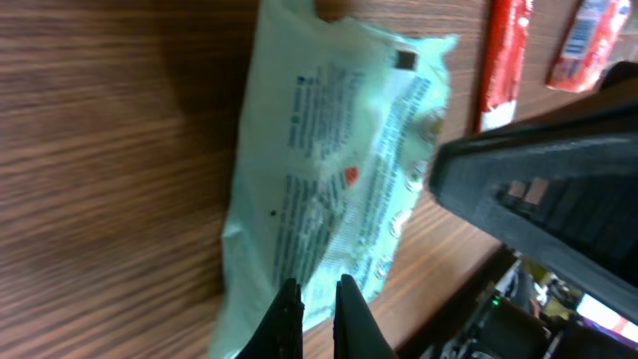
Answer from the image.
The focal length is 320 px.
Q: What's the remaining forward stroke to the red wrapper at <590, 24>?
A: roughly 0.215m
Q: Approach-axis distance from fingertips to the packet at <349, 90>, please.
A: roughly 0.014m
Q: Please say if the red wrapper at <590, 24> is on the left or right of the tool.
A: right
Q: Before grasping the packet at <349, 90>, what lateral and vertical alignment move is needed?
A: right by 0.009m; up by 0.056m
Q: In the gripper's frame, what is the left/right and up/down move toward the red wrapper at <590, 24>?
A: right by 0.217m; up by 0.072m
